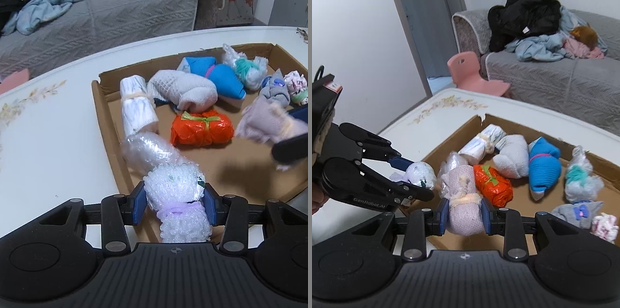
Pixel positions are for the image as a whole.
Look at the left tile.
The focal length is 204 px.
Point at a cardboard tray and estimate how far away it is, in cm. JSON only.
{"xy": [270, 52], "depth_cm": 28.9}
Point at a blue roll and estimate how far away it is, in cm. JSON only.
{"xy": [219, 78], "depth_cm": 22.4}
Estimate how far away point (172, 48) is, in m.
0.32
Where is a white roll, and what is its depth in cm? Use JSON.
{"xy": [138, 106], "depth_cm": 19.8}
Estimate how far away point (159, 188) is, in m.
0.13
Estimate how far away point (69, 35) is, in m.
0.64
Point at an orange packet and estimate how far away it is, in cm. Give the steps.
Location: (202, 130)
Edges: (171, 132), (232, 125)
Size in pixels = sqrt((232 - 171)^2 + (132 - 125)^2) = 61 px
Real size: about 6.4 cm
Distance = focal length * real size / size in pixels = 204 * 6.4 / 61 = 21.4 cm
